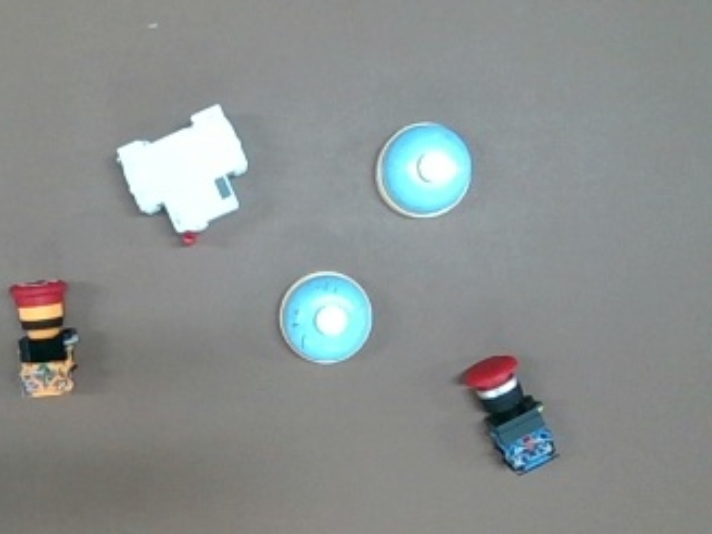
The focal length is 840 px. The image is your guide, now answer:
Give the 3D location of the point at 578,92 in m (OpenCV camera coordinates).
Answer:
(0.150, -0.117, 0.612)

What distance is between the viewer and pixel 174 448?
0.581 meters

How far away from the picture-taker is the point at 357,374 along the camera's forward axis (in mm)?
597

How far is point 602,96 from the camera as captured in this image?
2.016ft

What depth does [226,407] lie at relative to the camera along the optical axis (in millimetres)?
586

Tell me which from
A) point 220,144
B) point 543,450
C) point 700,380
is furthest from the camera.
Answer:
point 700,380

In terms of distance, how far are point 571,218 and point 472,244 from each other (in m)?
0.072

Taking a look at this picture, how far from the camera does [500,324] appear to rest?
1.998 feet

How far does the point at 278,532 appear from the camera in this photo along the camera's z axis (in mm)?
591

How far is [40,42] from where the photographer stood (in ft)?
1.858

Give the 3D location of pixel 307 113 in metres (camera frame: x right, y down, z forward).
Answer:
(-0.035, -0.103, 0.591)

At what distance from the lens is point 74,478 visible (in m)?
0.572

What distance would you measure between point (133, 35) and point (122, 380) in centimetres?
23.6

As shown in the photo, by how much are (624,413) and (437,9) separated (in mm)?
312

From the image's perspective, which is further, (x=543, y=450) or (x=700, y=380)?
(x=700, y=380)

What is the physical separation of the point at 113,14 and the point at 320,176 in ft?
0.580

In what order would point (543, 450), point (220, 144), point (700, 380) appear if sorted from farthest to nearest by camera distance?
point (700, 380)
point (543, 450)
point (220, 144)

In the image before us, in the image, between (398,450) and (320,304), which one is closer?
(320,304)

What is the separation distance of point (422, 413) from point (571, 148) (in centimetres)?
21.1

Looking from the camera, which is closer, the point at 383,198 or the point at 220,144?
the point at 220,144

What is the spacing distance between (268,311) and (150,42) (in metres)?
0.199

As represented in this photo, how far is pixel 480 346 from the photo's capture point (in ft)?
1.993

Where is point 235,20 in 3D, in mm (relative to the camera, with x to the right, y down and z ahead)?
(-83, -165, 583)
